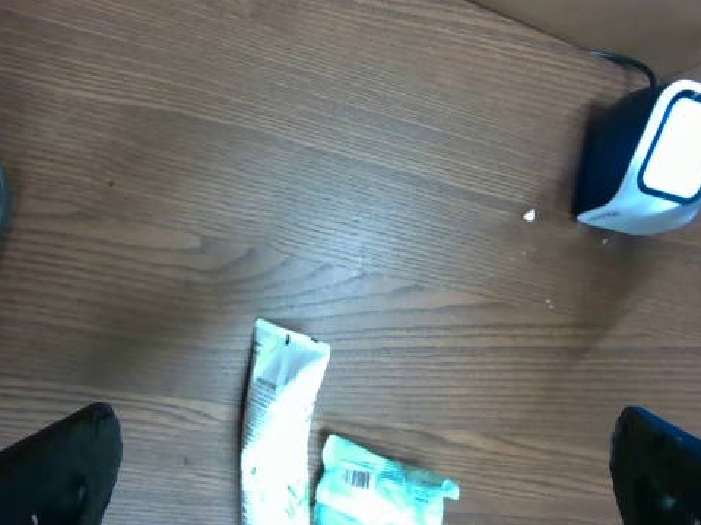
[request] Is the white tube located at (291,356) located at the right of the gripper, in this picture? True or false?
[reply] false
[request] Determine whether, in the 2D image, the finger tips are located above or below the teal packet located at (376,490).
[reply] above
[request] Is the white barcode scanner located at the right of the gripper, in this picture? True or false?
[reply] true
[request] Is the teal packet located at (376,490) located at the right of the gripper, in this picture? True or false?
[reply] true
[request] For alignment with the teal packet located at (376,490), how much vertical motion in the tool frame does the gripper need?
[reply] down: 0.24 metres
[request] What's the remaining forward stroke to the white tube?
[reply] 0.20 metres
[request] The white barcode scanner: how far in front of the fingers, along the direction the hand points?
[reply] 0.32 metres
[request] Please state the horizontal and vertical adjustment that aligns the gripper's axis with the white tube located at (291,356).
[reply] left: 0.05 metres / down: 0.13 metres
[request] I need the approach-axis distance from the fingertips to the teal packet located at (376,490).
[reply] 0.18 metres
